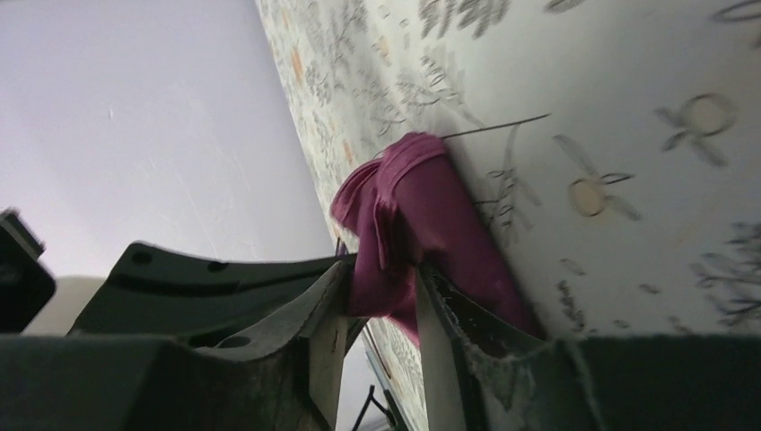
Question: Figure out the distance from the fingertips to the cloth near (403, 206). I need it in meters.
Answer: about 0.032 meters

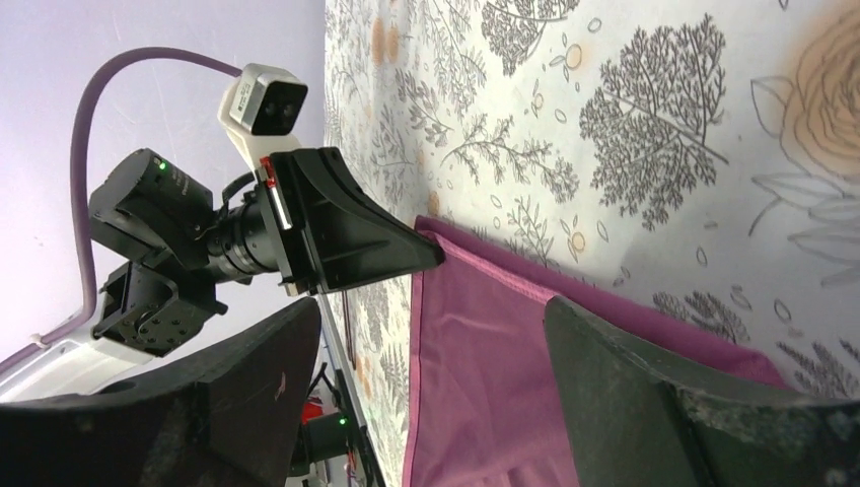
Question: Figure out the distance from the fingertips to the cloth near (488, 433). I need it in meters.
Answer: about 0.140 meters

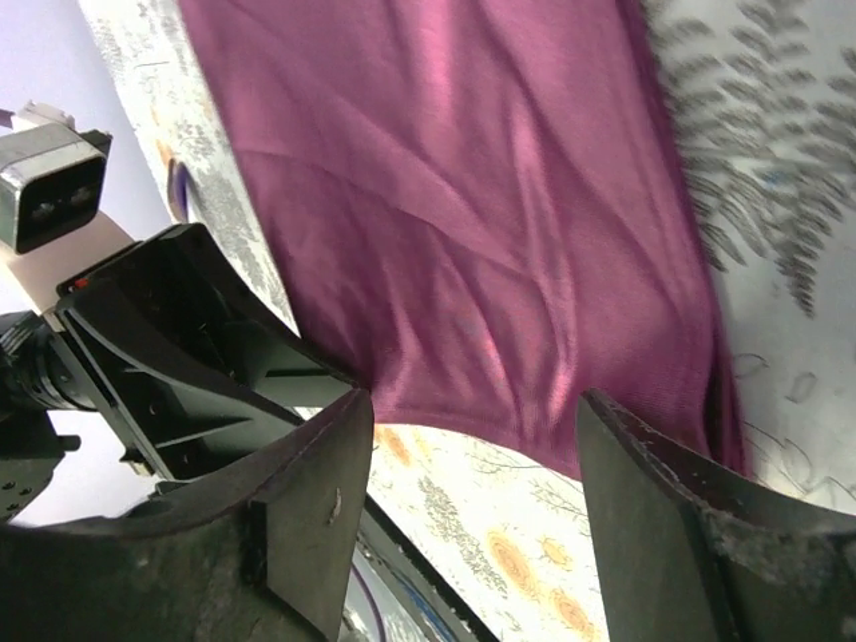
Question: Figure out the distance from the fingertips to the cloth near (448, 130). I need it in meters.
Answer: about 0.080 meters

